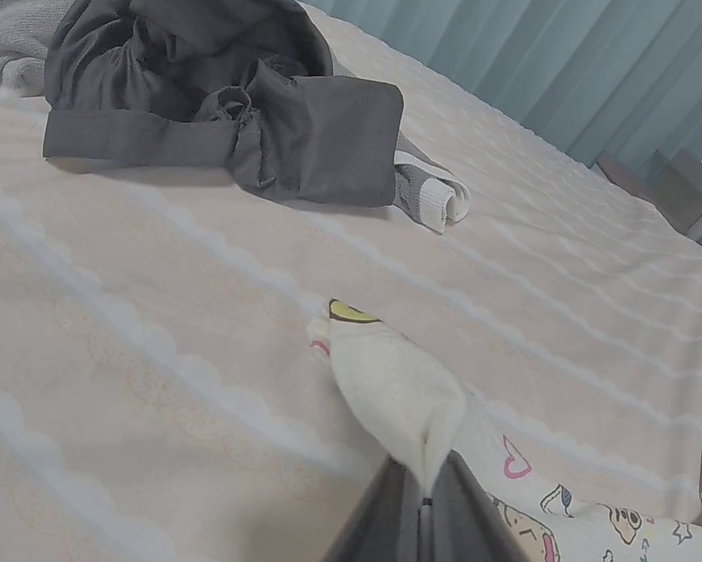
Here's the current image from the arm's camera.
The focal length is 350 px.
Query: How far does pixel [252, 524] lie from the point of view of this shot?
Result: 138 mm
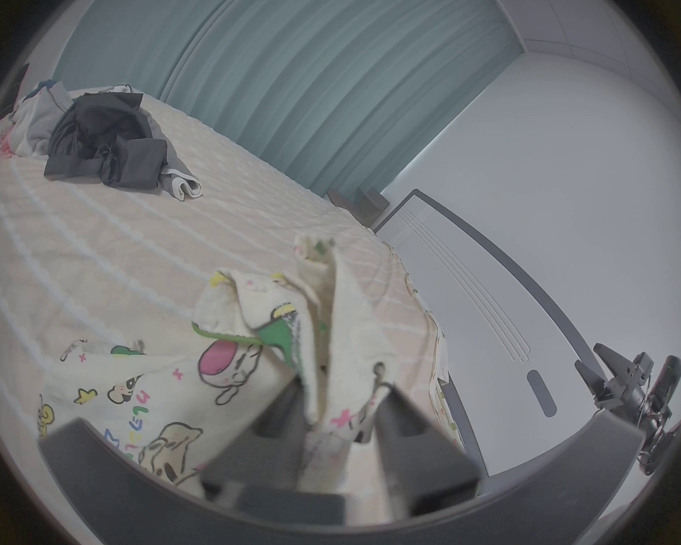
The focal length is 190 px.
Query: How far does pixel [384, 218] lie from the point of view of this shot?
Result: 1315 mm
